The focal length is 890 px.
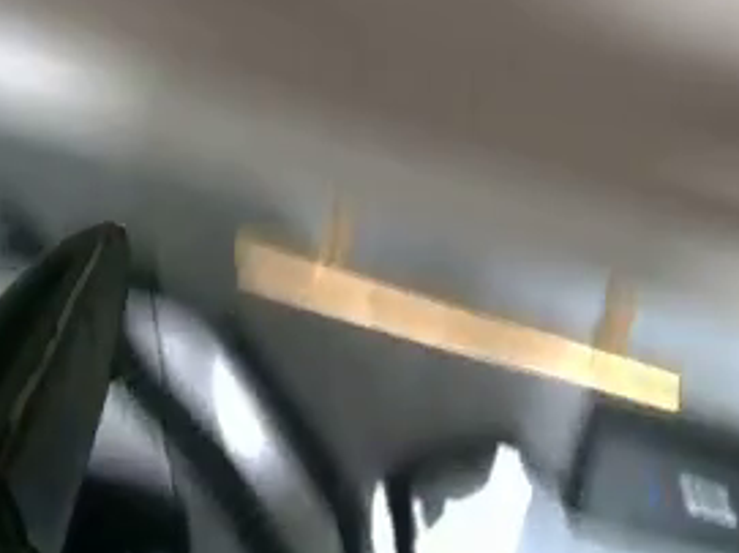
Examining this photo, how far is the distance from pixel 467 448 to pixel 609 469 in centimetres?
12.3

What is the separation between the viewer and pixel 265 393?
560mm

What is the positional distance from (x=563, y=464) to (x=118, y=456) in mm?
407

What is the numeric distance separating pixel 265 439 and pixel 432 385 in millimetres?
252

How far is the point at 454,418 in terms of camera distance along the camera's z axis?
30.60 inches

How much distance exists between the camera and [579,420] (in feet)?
2.512

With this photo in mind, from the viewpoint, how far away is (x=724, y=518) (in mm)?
761

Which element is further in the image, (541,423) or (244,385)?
(541,423)

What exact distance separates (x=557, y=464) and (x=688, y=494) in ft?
0.376

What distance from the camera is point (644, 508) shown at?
0.765 metres

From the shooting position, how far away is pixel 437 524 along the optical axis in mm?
801

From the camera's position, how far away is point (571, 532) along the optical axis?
2.599 ft

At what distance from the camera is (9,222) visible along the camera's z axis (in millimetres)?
684

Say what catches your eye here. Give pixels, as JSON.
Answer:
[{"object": "gold handle", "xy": [451, 320]}]

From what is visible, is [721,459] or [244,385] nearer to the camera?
[244,385]

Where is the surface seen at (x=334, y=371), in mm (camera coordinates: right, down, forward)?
(-29, 83, 776)

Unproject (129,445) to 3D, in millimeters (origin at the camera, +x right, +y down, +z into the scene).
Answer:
(-140, 100, 530)
